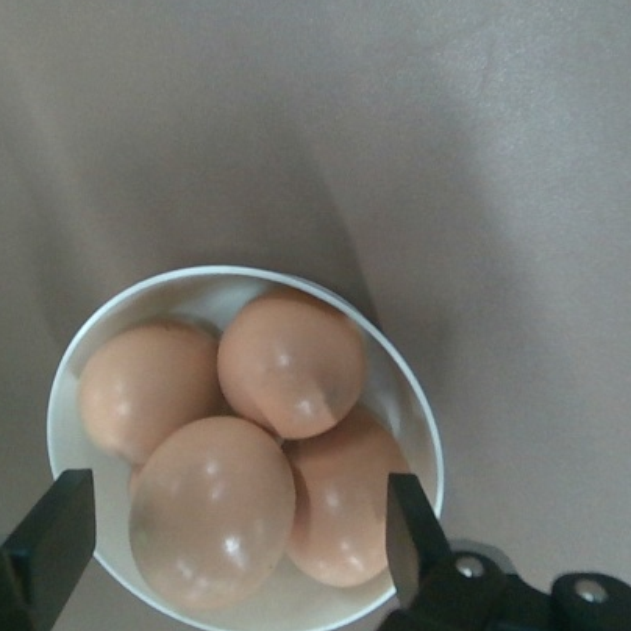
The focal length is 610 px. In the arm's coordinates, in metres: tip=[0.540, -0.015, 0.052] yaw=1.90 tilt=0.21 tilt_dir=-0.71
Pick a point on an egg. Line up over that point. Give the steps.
Egg: at (211, 508)
Going straight down, the gripper lands at: (245, 503)
Gap right in the picture ≈ -0.005 m
Gap up in the picture ≈ 0.008 m
Picture right, in the arm's axes = (cos(yaw), sin(yaw)) = (cos(1.90), sin(1.90)) = (-0.323, 0.946)
Picture up, in the arm's axes = (-sin(yaw), cos(yaw)) = (-0.946, -0.323)
Move = gap right × picture right + gap up × picture up = -0.005 × (-0.323, 0.946) + 0.008 × (-0.946, -0.323) = (-0.006, -0.007) m
Target = tip + move = (0.540, -0.015) + (-0.006, -0.007) = (0.534, -0.022) m
Length of the move = √((-0.006)² + (-0.007)²) = 0.009 m
Lined up before moving (within 0.02 m)? 0.009 < 0.02, so yes
